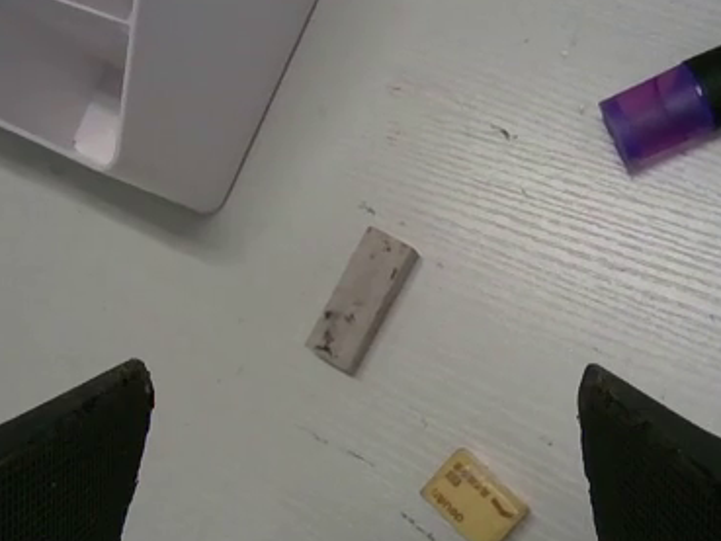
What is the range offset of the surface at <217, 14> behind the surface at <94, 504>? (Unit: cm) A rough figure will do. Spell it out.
Sixteen centimetres.

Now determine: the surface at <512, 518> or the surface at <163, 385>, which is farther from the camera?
The surface at <163, 385>.

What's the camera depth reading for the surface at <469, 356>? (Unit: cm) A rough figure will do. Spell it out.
Twenty-nine centimetres.

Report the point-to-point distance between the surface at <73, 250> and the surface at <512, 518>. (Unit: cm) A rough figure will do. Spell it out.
Twenty-three centimetres.

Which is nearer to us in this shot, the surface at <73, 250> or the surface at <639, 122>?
The surface at <639, 122>.

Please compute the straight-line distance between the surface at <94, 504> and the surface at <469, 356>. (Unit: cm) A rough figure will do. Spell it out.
Eighteen centimetres.

